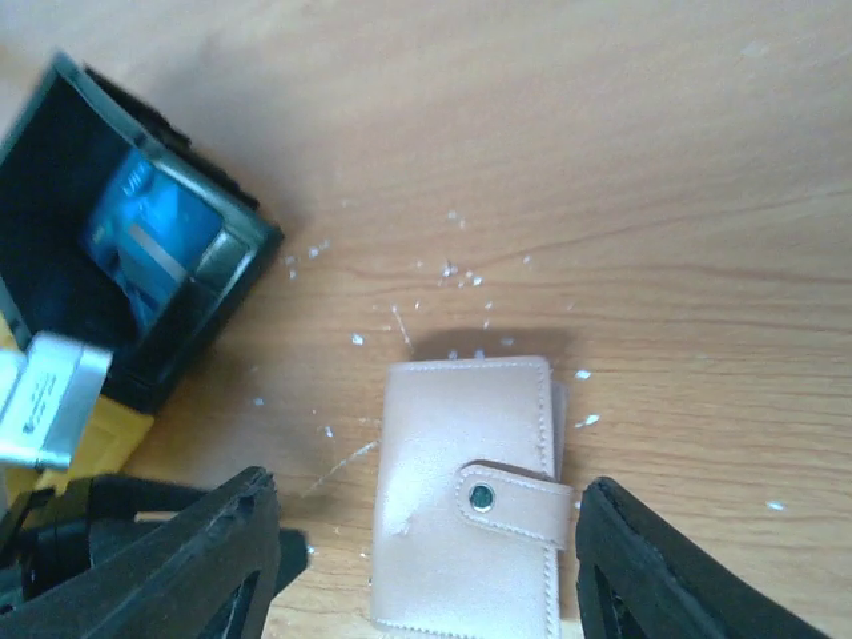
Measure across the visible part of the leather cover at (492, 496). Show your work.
True size ≈ 7.8 cm
Edge pixels: (377, 494), (570, 499)
Size in the image = √((570 - 377)² + (499 - 494)²) = 193 px
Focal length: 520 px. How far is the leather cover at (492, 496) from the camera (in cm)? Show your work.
Depth = focal length · true size / size in the image = 520 · 7.8 / 193 = 21.0 cm
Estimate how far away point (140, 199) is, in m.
0.324
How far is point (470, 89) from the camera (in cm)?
26.3
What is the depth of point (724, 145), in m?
0.203
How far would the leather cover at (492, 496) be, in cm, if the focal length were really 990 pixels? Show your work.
Depth = focal length · true size / size in the image = 990 · 7.8 / 193 = 40.0 cm
